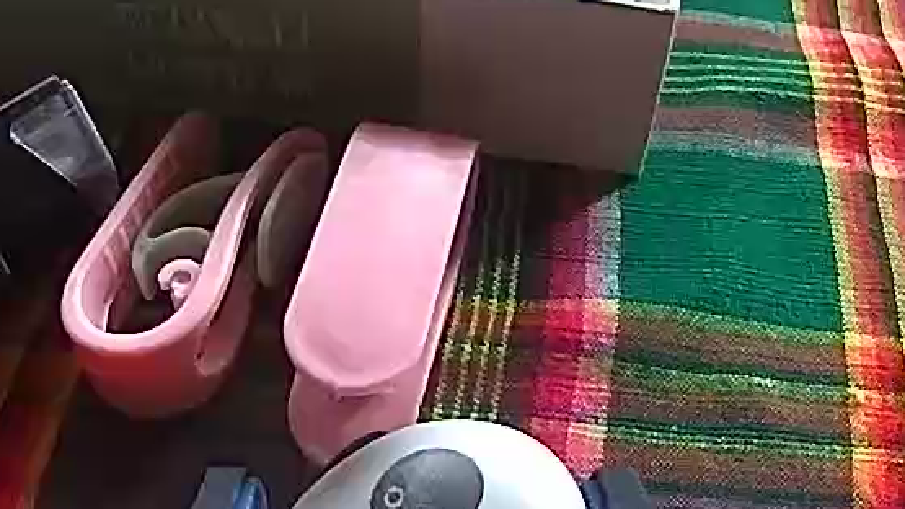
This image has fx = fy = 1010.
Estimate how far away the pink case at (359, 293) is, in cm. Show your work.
True size ≈ 1.9 cm
Edge pixels: (298, 278), (444, 316)
Apparent size = √((444 − 298)² + (316 − 278)²) = 151 px
Distance = focal length × true size ÷ apparent size = 1010 × 1.9 ÷ 151 = 12.7 cm
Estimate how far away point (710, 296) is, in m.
0.149
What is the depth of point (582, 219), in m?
0.159
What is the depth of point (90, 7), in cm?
15.8
